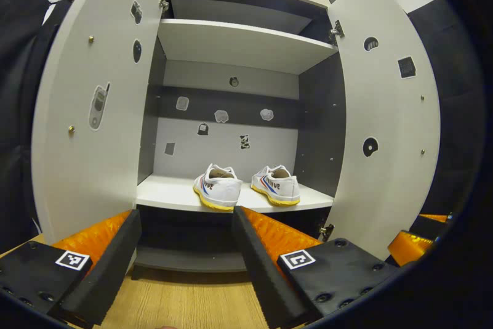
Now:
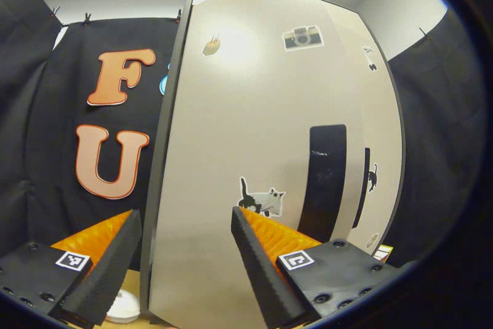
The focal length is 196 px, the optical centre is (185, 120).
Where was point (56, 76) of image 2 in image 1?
[46, 48]
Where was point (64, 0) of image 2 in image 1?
out of view
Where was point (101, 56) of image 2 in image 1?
hidden
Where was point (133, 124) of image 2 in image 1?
hidden
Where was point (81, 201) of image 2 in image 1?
hidden
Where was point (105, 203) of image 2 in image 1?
hidden
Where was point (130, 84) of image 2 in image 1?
hidden
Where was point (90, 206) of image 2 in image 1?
hidden
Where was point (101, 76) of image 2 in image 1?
hidden
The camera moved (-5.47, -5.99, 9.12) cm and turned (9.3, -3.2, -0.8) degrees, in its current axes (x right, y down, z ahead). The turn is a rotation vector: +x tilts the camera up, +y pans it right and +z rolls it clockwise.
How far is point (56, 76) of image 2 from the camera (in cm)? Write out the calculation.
Same point in image 1: (46, 48)
Lens distortion: too large to triangulate
Estimated depth ≈ 76.4 cm
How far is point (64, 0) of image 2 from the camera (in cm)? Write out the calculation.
Same point in image 1: out of view, so can't triangulate
Estimated depth ≈ 141.7 cm
